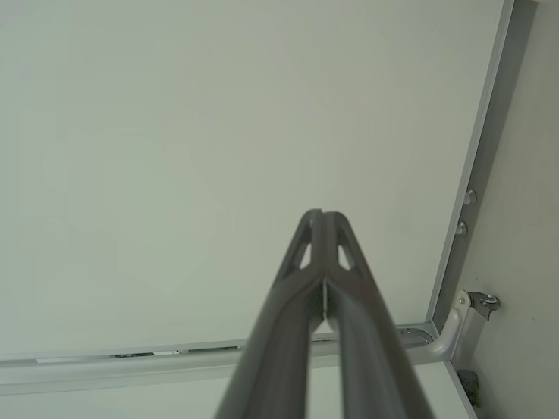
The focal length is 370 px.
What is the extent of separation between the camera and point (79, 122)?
681 millimetres

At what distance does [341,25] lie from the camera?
61.5cm

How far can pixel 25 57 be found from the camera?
62.1 centimetres

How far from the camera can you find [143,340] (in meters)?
0.994

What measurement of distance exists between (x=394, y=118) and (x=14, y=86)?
67.3 centimetres

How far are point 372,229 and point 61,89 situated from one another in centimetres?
66.6

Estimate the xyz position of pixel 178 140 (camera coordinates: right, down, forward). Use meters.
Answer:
(-0.187, -0.129, 0.710)

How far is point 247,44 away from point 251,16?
0.045 meters

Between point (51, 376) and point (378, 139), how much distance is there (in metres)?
0.930

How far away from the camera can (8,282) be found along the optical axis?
87.0 cm

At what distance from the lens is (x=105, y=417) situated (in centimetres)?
85.2

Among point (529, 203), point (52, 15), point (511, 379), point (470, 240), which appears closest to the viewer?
point (52, 15)

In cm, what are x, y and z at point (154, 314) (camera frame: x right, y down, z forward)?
(-30.0, 25.2, 94.2)

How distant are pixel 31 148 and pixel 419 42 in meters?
0.724

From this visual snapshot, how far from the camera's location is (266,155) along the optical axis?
2.421ft

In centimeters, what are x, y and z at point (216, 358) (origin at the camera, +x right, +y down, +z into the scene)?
(-15.3, 36.8, 95.5)

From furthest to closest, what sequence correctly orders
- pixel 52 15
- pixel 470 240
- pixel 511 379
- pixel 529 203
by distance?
pixel 470 240, pixel 511 379, pixel 529 203, pixel 52 15

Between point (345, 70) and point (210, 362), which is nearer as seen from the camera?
point (345, 70)

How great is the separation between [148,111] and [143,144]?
0.066 m

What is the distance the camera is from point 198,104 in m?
0.677

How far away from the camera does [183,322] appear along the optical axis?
3.157 feet

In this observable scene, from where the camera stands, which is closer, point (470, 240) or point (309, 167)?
point (309, 167)

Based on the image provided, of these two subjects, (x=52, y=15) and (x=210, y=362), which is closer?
(x=52, y=15)
